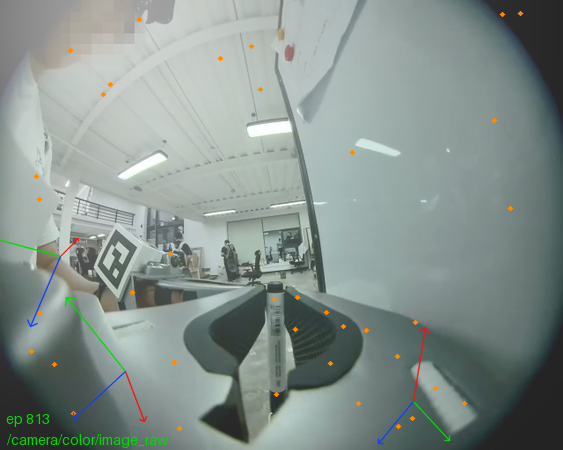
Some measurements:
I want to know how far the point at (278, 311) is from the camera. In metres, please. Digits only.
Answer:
0.10
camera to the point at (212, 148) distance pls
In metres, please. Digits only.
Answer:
1.97
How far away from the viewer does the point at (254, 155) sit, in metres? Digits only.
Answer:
2.32
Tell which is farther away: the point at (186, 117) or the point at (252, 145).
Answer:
point at (252, 145)
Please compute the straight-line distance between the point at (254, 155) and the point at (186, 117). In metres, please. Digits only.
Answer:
1.30
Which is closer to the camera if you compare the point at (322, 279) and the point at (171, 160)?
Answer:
point at (322, 279)
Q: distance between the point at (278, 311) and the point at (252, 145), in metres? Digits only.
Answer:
2.47
